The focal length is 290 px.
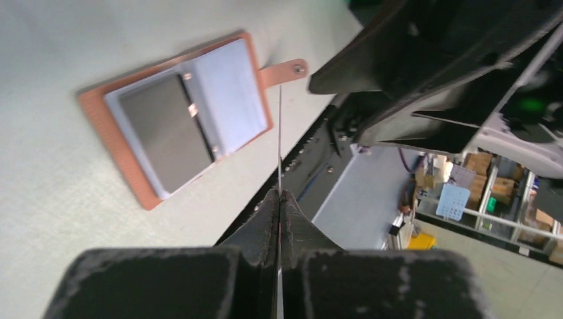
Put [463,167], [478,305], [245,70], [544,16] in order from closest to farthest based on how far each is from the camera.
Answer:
[478,305] → [544,16] → [245,70] → [463,167]

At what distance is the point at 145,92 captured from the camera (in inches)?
8.51

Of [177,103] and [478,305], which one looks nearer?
[478,305]

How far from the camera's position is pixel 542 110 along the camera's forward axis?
25.0 cm

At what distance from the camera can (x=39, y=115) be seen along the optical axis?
6.83 inches

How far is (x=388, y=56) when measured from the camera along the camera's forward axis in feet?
0.72

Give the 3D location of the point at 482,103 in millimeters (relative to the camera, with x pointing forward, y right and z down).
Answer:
(178, 125, -36)

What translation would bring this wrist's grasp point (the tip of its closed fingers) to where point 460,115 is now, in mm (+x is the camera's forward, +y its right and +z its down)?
(34, 116, -47)

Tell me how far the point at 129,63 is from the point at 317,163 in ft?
0.94

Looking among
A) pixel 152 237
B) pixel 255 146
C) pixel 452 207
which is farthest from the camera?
pixel 452 207

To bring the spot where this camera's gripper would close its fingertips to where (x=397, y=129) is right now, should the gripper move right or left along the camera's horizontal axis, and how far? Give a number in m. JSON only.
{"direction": "right", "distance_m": 0.072}

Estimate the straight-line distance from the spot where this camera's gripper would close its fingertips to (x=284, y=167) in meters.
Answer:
0.22

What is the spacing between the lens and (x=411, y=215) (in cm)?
85.9

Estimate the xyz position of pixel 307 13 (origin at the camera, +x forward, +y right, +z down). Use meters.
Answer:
(0.338, 0.029, -0.175)

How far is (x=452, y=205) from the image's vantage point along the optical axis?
137.25 inches

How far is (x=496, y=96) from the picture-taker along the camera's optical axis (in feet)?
0.56

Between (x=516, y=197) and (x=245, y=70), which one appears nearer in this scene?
(x=245, y=70)

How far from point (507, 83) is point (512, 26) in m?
0.03

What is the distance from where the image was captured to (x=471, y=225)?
3.85 metres

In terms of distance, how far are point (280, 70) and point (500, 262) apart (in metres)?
4.73

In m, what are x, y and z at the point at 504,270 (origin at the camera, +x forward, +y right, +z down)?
(3.741, 2.940, 1.456)

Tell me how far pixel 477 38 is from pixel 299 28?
20.1cm

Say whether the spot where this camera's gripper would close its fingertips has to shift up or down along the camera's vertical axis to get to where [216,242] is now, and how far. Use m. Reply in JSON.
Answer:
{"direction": "down", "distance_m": 0.072}

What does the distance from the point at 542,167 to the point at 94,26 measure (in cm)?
56.9

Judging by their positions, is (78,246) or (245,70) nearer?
(78,246)

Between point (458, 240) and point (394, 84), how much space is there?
4.53 meters

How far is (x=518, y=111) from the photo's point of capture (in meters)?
0.26
